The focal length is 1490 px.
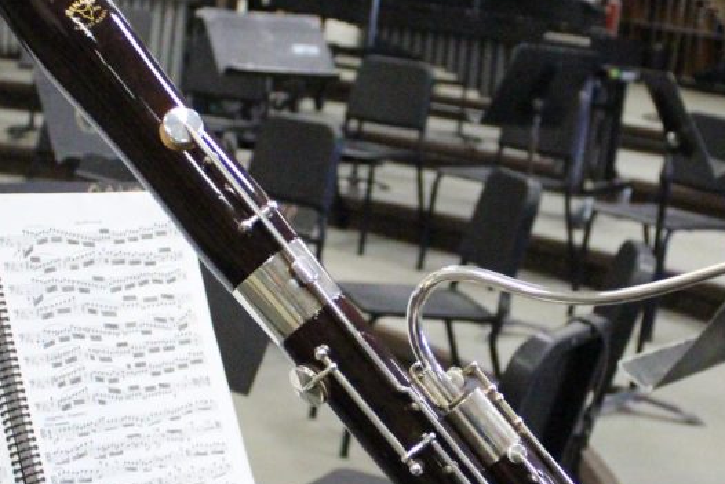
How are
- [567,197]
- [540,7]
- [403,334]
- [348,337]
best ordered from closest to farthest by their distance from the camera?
[348,337], [403,334], [567,197], [540,7]

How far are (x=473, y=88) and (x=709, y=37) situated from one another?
5234 mm

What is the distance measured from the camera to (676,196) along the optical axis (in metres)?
7.66

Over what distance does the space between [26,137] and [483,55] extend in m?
2.79

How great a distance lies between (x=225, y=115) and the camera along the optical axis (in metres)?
8.46

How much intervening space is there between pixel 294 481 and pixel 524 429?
9.30 feet

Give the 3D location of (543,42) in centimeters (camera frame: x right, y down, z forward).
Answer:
(106, -117, 869)

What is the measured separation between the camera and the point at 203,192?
1386 mm

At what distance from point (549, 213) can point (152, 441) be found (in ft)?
19.1

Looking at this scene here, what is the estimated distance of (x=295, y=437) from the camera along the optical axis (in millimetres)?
4491

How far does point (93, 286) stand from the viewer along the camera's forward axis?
1912mm

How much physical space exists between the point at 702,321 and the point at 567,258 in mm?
675

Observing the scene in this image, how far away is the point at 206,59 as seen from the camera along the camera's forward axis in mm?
7731

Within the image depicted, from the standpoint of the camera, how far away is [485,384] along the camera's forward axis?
134 cm

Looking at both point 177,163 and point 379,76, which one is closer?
point 177,163

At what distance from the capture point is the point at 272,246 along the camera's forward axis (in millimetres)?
1379

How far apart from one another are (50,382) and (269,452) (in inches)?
100

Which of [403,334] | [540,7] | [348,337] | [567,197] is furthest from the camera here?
[540,7]

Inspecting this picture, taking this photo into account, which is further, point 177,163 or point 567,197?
point 567,197

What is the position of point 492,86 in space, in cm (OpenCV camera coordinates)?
(78, -93, 892)

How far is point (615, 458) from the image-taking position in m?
4.37

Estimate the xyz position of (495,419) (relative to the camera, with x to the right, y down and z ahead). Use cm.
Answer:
(12, 16, 131)
